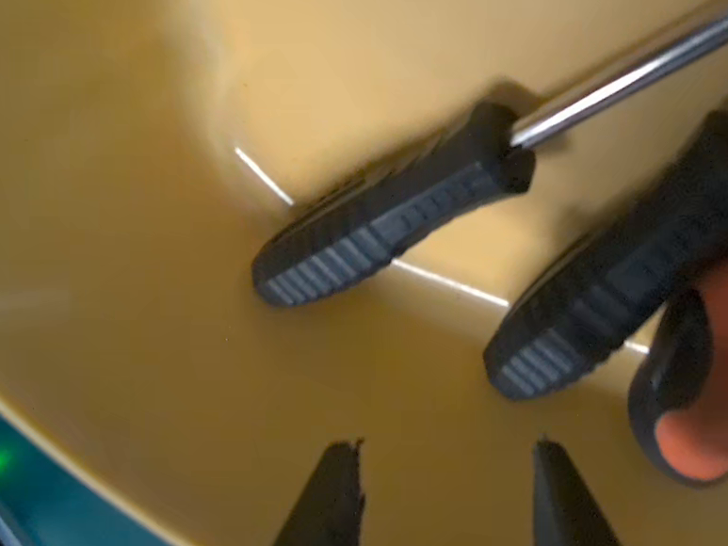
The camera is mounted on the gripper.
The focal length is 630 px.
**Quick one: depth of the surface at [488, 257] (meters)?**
0.134m

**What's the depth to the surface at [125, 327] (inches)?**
5.2in

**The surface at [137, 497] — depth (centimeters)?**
12.3cm

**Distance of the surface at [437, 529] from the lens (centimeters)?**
12.3cm

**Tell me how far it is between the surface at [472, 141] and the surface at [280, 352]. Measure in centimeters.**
6.1cm

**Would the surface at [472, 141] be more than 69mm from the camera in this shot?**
Yes

